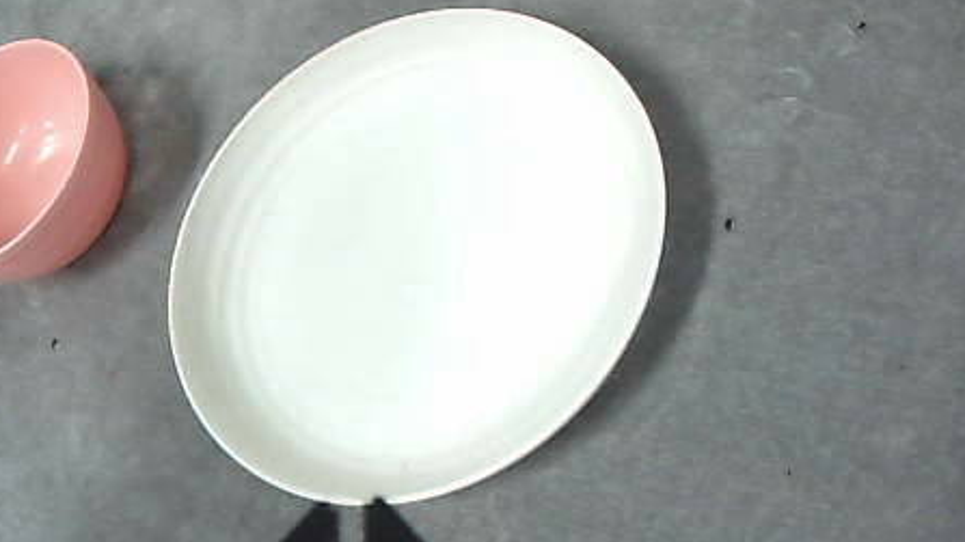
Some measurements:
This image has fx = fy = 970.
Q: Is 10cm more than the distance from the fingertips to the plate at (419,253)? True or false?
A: false
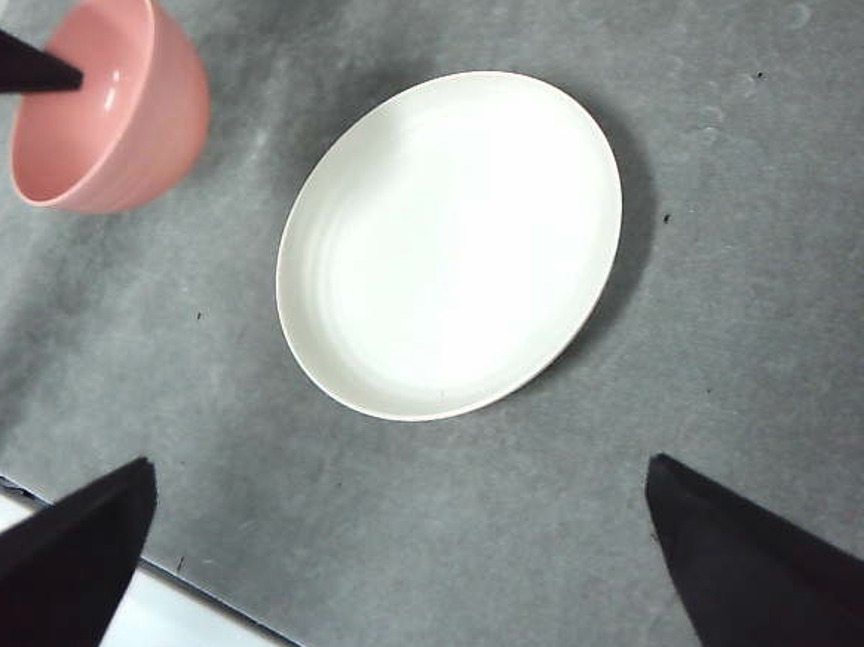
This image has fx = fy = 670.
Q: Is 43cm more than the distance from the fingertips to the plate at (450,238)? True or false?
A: true
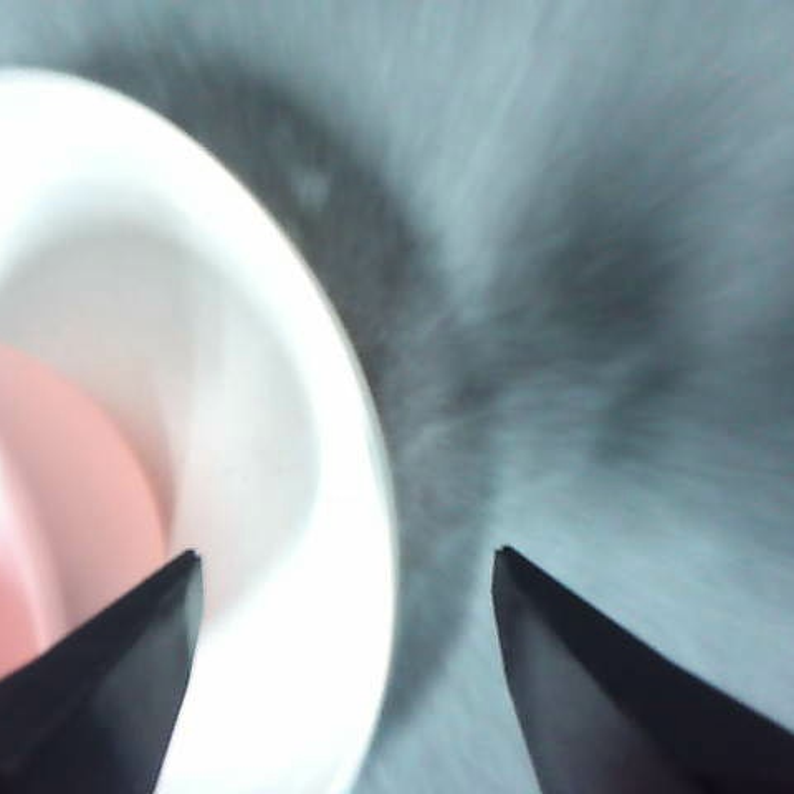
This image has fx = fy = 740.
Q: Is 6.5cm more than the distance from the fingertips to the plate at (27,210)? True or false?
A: false
